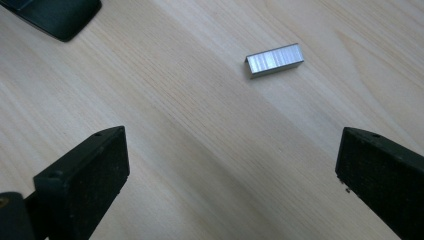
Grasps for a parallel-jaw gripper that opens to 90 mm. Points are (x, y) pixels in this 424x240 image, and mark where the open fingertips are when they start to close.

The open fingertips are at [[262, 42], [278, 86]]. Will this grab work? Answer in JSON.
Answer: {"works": true}

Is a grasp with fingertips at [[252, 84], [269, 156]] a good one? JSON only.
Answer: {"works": false, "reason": "misses"}

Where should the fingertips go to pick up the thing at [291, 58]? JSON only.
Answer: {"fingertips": [[263, 39], [280, 88]]}

